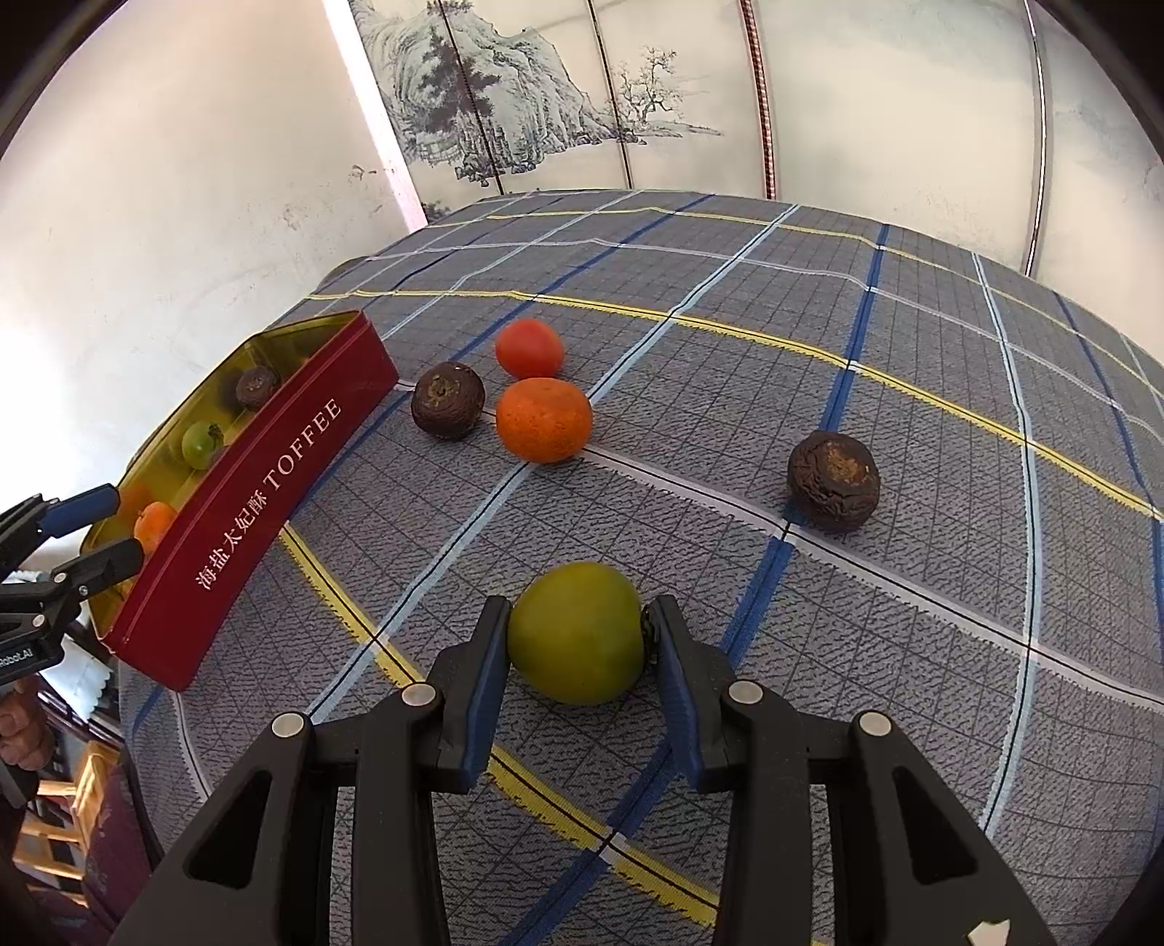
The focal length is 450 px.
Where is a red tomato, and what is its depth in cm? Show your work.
Location: (531, 349)
Endpoints: (495, 348), (563, 348)
Span in the image = 563 - 495 = 68 px
True span ~ 3.3 cm
Distance from the camera = focal length * true span / span in the image = 450 * 3.3 / 68 = 21.8 cm
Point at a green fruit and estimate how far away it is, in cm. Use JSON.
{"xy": [575, 625], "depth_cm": 9.9}
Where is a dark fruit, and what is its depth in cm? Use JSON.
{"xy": [450, 392], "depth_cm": 19.5}
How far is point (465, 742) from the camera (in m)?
0.066
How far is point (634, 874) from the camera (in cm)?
8.1
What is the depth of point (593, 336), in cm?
24.1
